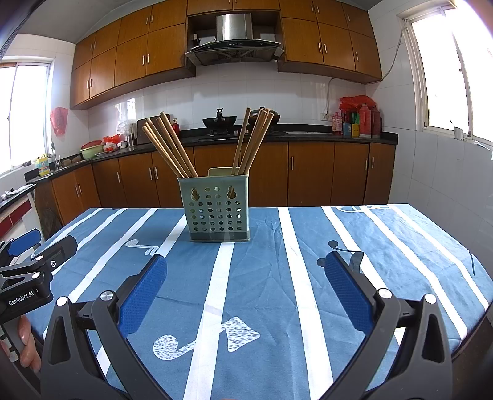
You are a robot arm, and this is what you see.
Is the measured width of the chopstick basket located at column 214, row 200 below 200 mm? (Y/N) Y
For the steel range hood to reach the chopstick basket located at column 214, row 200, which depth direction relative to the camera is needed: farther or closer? closer
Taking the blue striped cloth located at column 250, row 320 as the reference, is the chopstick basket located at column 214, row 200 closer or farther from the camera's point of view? farther
